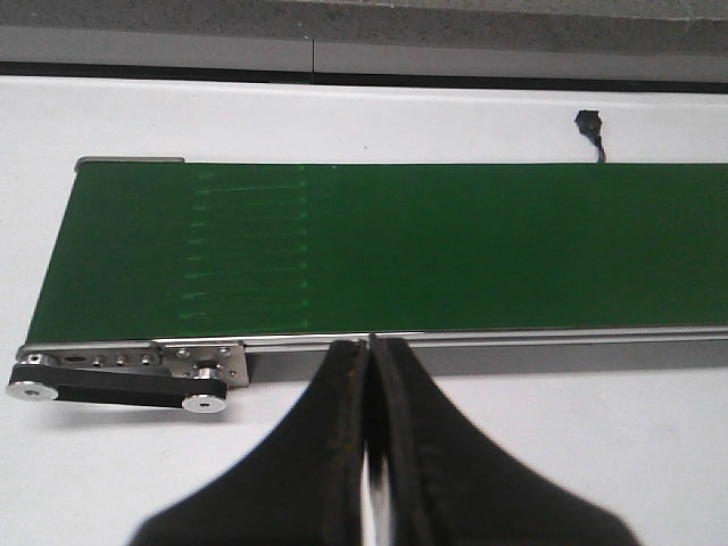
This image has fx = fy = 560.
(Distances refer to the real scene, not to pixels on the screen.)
Q1. Distance, the point at (101, 360) to the point at (234, 423)?
A1. 9.8 cm.

Q2. Which object, the point at (355, 370) or the point at (101, 360), has more distance to the camera?
A2. The point at (101, 360).

Q3. Say how much deeper the point at (60, 81) sits than the point at (135, 300).
A3. 21.4 cm.

Q4. Camera distance of the point at (5, 443)?
A4. 36.3 cm.

